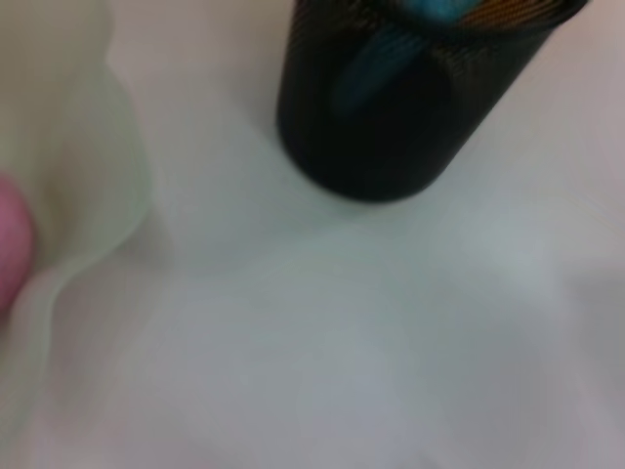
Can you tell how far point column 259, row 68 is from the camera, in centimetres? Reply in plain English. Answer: Along the camera's viewing axis, point column 259, row 68 is 26.5cm out.
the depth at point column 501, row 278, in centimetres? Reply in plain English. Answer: The distance between the lens and point column 501, row 278 is 24.6cm.
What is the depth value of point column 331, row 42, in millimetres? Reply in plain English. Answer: Relative to the camera, point column 331, row 42 sits at a depth of 183mm.
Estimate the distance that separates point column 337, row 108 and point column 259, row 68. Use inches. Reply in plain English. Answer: As the crow flies, point column 337, row 108 to point column 259, row 68 is 2.9in.
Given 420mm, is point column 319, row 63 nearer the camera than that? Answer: yep
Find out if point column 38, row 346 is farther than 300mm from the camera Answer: nope
